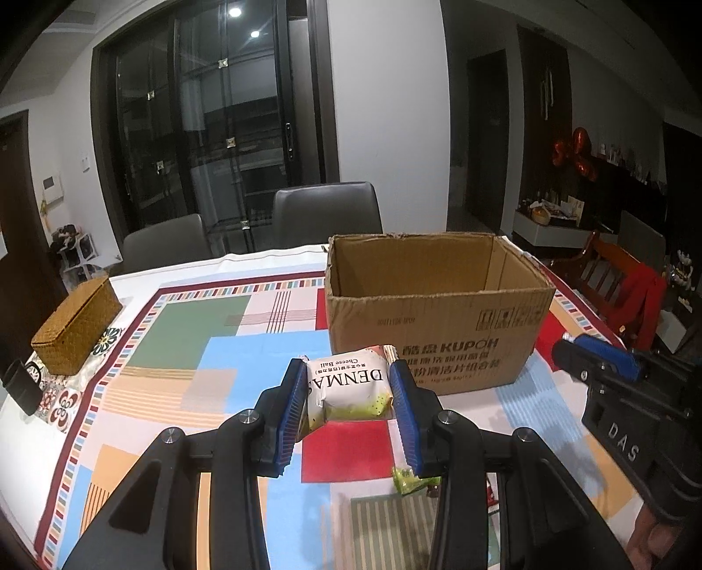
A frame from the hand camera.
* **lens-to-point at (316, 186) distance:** 0.897 m.
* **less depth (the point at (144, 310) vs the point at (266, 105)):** The point at (144, 310).
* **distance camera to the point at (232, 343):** 0.401 m.
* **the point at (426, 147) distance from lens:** 1.187 m.
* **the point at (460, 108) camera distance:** 2.614 m.
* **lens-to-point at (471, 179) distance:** 2.988 m.
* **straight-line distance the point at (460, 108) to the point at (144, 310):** 3.776 m.
